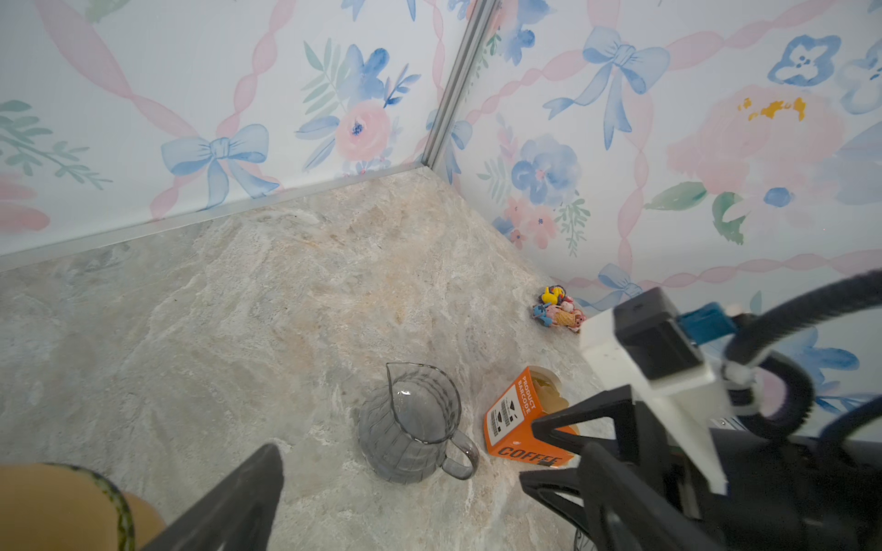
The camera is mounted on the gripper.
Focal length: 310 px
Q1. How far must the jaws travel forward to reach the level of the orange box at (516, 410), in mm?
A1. 202 mm in the pointing direction.

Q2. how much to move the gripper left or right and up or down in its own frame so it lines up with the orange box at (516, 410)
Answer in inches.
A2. You'd move 4.0 in to the right and 8.0 in down.

